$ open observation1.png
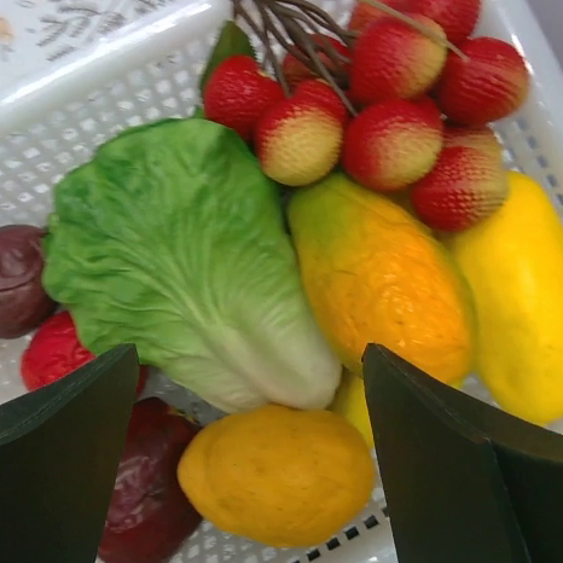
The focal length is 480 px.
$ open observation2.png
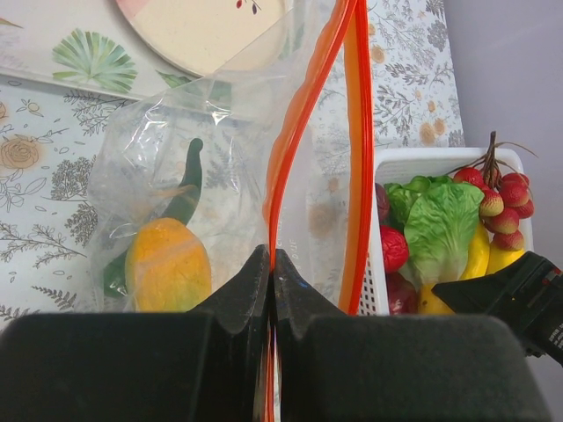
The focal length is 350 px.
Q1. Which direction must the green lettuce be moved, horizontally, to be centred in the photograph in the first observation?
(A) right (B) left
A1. A

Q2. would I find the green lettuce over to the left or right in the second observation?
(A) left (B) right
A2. B

